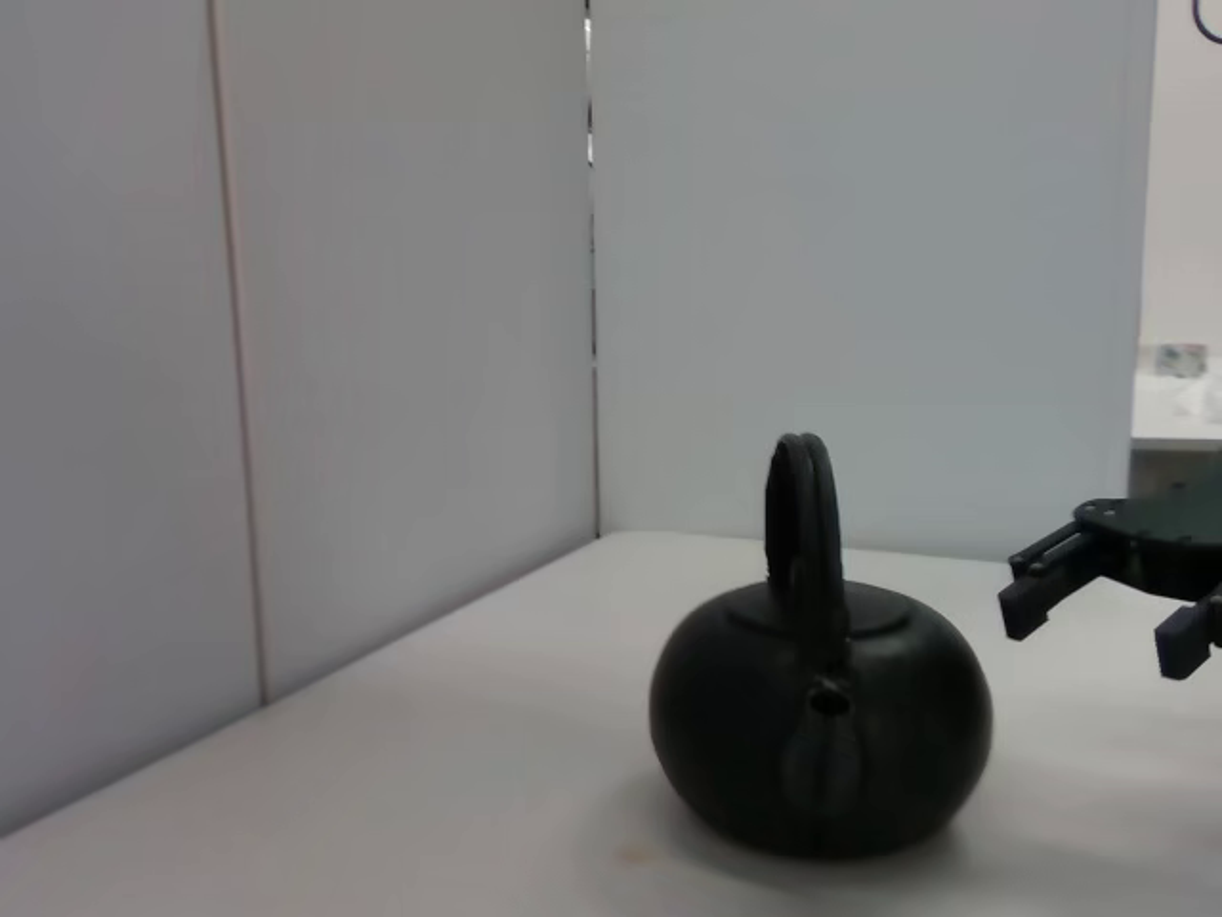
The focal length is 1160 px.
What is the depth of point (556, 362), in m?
0.890
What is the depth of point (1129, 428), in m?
0.813
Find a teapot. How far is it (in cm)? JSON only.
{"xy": [821, 705], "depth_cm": 41.3}
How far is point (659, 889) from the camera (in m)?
0.426
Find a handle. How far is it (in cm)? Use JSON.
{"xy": [799, 497], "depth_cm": 41.1}
